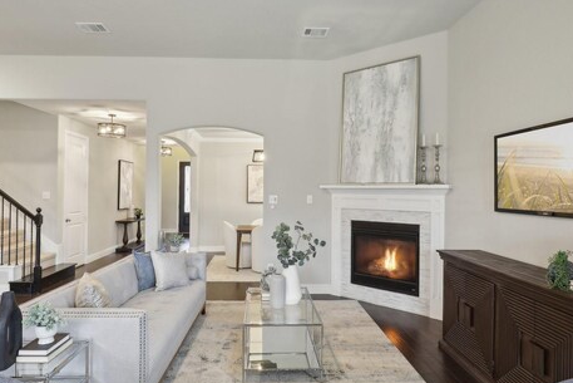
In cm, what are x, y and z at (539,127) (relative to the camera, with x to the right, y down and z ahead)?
(194, -49, 296)

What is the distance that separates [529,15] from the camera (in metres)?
3.12

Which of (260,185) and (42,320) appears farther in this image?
(260,185)

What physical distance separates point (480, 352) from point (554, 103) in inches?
77.0

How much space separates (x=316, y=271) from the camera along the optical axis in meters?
5.36

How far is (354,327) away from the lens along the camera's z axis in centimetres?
401

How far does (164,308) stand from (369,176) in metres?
2.94

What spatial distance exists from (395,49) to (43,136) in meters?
5.92

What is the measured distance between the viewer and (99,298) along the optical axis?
8.84ft

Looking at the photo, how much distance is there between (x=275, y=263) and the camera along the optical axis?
5.39m

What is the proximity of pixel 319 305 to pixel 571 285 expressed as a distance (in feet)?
9.52

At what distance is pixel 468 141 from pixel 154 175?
3.95 metres

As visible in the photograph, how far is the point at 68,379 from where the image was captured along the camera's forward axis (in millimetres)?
2216

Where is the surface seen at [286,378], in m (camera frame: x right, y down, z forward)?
(0.00, 1.42, 2.90)

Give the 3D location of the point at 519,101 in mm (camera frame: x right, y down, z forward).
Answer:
(1970, -766, 3253)

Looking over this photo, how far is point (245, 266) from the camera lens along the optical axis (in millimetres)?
6944

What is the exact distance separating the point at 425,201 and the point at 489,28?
1.90 m

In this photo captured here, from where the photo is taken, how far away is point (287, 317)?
10.1ft

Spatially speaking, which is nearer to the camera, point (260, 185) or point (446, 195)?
point (446, 195)

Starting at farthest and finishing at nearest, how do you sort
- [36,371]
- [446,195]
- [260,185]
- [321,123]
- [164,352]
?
[260,185]
[321,123]
[446,195]
[164,352]
[36,371]

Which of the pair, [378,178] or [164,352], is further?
[378,178]

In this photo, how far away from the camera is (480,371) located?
9.66 ft

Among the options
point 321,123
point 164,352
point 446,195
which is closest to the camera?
point 164,352
